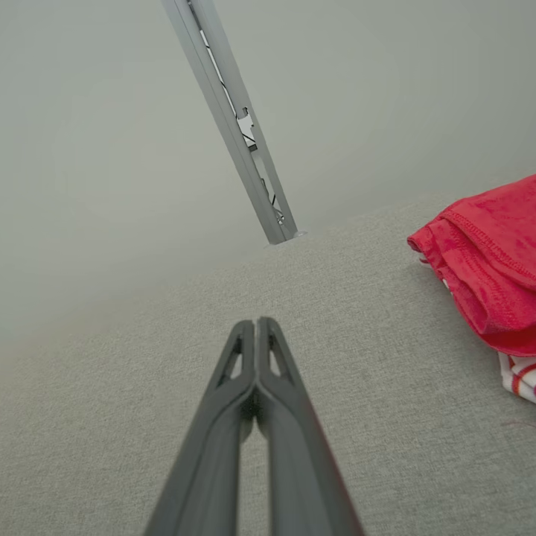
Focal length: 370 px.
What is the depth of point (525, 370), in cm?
19.2
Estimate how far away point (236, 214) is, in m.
0.761
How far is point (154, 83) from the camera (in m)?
0.643
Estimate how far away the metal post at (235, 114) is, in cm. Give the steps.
Actual span: about 7.0 cm
Edges: (217, 123), (252, 107)
Span in the image = sqrt((252 - 217)^2 + (123 - 107)^2) = 38 px
Distance = focal length * actual span / span in the image = 370 * 7.0 / 38 = 68.2 cm
